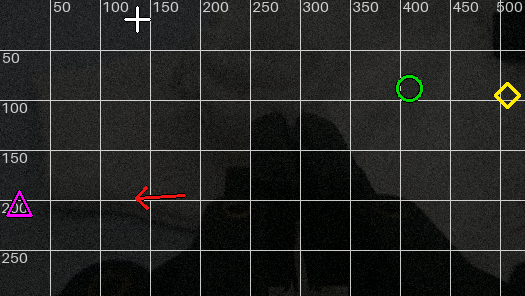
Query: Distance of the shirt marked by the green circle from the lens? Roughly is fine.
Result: roughly 0.15 meters
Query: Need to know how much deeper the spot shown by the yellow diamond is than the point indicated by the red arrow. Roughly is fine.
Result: roughly 0.04 meters
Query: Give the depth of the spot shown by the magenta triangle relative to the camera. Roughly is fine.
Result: roughly 0.12 meters
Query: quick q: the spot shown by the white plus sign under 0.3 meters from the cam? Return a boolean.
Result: true
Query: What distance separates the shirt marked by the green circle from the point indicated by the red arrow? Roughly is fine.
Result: roughly 0.11 meters
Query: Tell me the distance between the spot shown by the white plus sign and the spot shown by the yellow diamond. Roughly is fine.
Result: roughly 0.17 meters
